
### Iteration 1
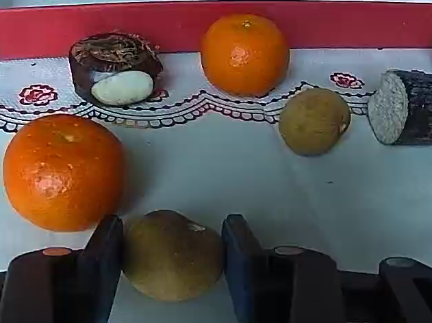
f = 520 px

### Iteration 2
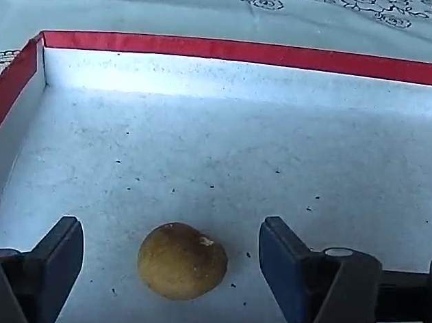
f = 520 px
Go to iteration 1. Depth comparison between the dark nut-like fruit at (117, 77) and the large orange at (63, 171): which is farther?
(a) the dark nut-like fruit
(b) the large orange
a
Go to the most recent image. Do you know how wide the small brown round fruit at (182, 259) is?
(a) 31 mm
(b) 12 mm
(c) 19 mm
a
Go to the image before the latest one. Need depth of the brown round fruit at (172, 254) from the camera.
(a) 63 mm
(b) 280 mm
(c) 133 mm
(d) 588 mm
c
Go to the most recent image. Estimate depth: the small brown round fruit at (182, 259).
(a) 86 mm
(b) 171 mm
b
